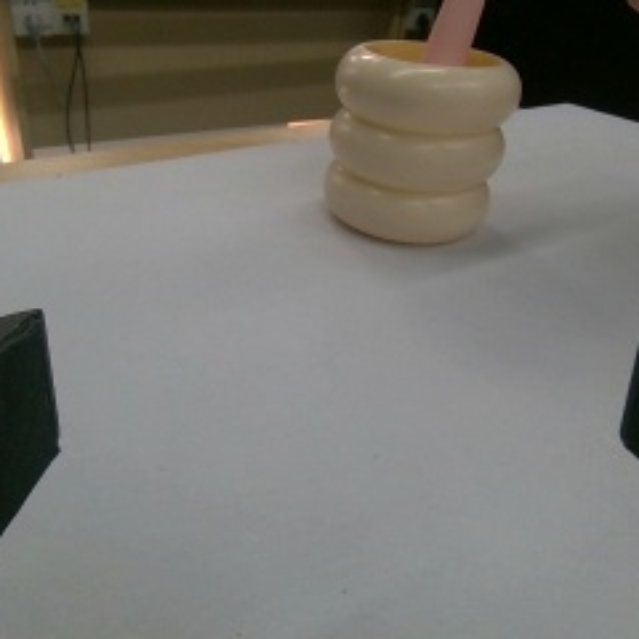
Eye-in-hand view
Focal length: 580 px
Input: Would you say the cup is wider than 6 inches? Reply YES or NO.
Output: NO
